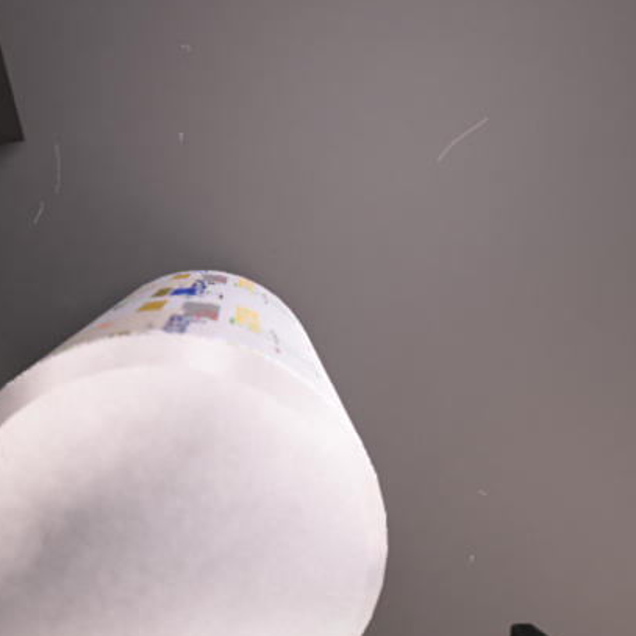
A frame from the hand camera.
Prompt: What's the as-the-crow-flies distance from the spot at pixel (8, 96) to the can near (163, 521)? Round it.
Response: It's about 14 cm.

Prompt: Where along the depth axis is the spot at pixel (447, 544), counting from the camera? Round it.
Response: I'd estimate 22 cm.

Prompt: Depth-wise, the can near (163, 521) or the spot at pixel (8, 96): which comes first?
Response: The can near (163, 521), it seems.

